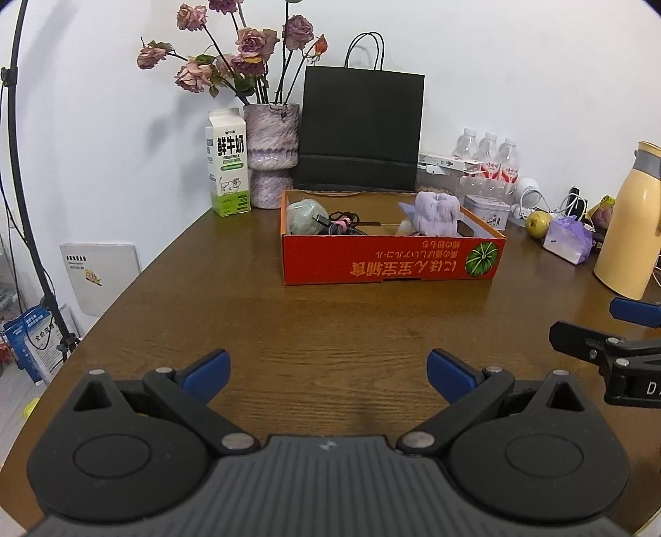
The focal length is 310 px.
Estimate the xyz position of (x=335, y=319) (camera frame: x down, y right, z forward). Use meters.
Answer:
(0.050, 0.007, 0.348)

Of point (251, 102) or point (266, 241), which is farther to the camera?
point (251, 102)

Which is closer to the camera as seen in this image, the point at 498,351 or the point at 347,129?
the point at 498,351

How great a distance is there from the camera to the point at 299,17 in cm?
42.5

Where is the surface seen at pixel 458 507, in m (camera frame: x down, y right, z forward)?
(0.040, 0.022, 0.038)

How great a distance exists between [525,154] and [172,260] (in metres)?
0.885

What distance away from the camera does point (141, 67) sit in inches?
17.93

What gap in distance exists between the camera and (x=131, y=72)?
59.8 cm

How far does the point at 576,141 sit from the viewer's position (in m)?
0.633

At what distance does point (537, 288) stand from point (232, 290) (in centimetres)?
47.5

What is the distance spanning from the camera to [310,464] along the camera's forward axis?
0.171 feet

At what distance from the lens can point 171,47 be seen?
46.3cm

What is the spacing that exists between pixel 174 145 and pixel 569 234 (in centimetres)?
100.3

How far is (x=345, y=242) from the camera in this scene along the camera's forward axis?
1.238 feet

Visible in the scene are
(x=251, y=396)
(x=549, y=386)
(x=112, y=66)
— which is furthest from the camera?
(x=112, y=66)

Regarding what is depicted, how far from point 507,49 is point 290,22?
56.7 cm

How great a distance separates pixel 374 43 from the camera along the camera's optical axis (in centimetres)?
58.1

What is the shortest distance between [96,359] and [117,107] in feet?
2.600

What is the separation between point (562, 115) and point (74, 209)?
1.604m

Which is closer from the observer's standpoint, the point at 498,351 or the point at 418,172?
the point at 498,351

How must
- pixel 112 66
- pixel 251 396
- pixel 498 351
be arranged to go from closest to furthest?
1. pixel 251 396
2. pixel 498 351
3. pixel 112 66

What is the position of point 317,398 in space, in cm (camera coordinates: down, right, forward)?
(10.5, -1.0, 24.9)

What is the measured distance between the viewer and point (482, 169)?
2.210ft
